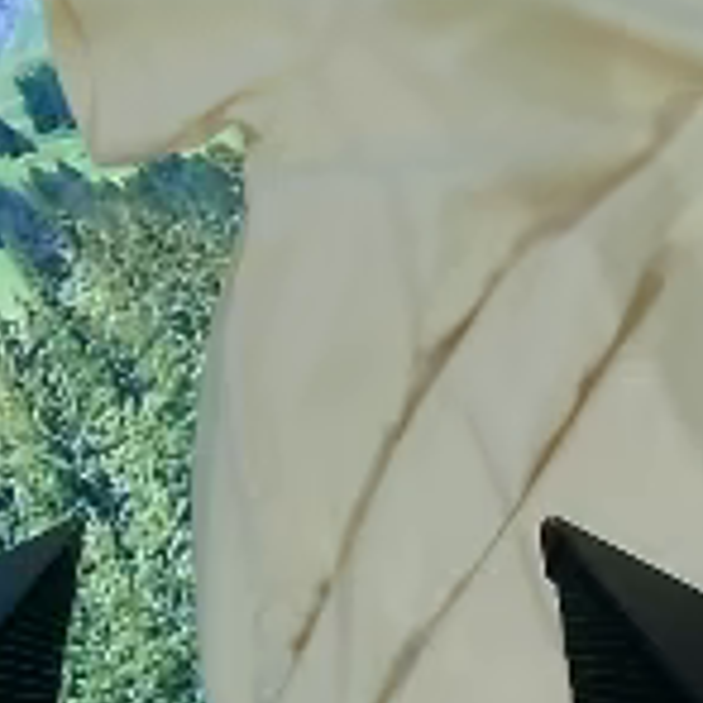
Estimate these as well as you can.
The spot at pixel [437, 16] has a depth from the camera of 54 cm.
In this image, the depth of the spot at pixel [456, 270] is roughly 50 cm.
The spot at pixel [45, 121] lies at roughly 52 cm from the camera.
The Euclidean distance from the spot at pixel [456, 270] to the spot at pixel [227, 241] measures 10 cm.
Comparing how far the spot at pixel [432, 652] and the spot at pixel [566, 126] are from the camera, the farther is the spot at pixel [566, 126].
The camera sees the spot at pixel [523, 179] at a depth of 52 cm.
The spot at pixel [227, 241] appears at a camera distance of 50 cm.
